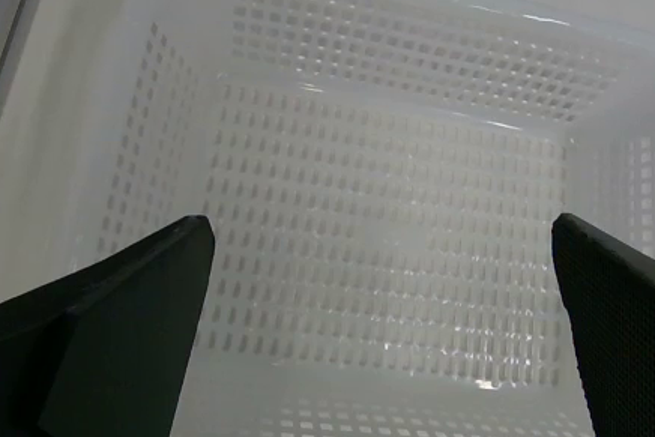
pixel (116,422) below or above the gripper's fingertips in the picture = Below.
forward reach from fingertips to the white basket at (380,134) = 7.6 in.
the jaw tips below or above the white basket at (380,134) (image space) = Below.
